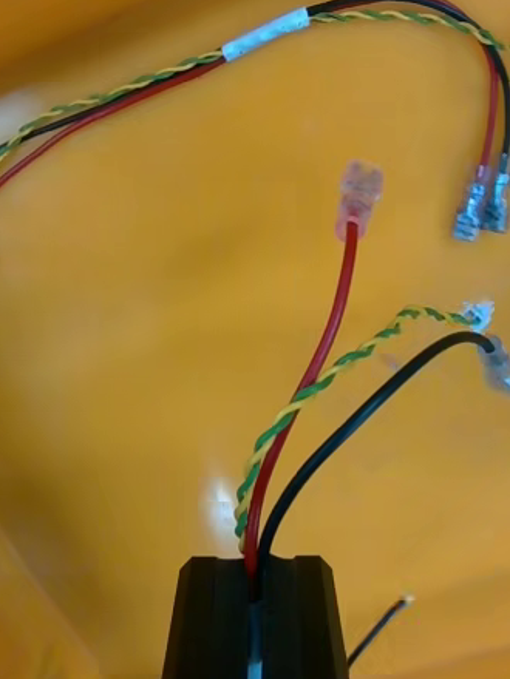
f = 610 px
Of the spot at pixel [91, 446] and the spot at pixel [368, 131], which is a longer way from the camera? Use a full sentence.
Answer: Between the spot at pixel [91, 446] and the spot at pixel [368, 131], the object deeper in the scene is the spot at pixel [91, 446].
Of the spot at pixel [107, 136] and the spot at pixel [337, 585], which is a longer way from the camera? Use a full sentence.
Answer: Between the spot at pixel [107, 136] and the spot at pixel [337, 585], the object deeper in the scene is the spot at pixel [337, 585].
Of the spot at pixel [56, 601] and the spot at pixel [95, 196], which is a longer way from the camera? Use a full sentence.
Answer: Between the spot at pixel [56, 601] and the spot at pixel [95, 196], the object deeper in the scene is the spot at pixel [56, 601].
